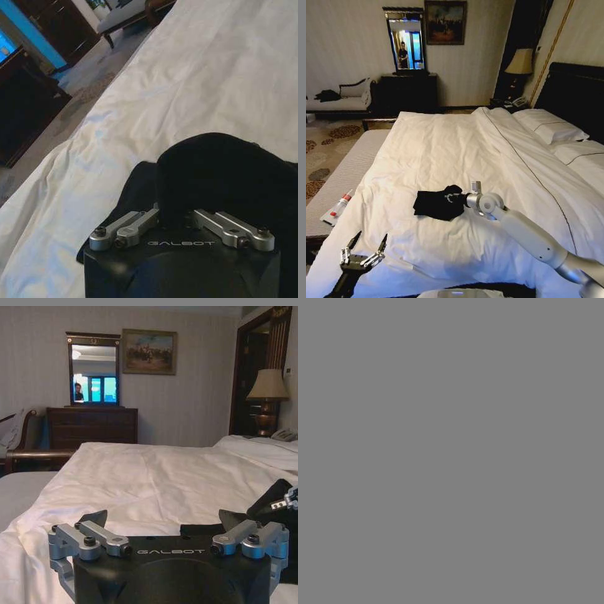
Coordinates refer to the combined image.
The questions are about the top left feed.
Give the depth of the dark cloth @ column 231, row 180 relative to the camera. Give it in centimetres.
17.9 cm
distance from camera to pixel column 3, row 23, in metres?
4.105 m
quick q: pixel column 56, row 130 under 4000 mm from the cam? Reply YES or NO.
YES
